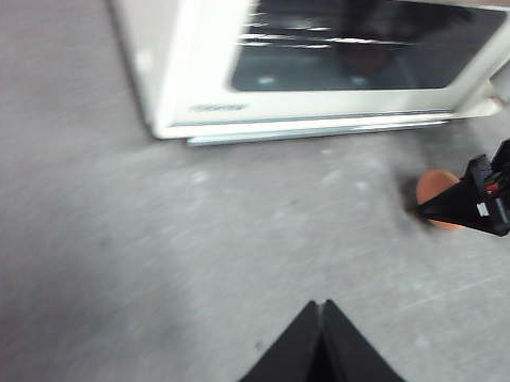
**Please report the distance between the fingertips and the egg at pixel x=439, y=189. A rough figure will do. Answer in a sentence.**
From the end effector fingertips to the egg at pixel x=439, y=189 it is 0.34 meters.

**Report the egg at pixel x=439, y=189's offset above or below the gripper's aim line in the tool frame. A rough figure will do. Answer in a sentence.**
In the gripper's frame, the vertical correction needed to align with the egg at pixel x=439, y=189 is 0.08 meters down.

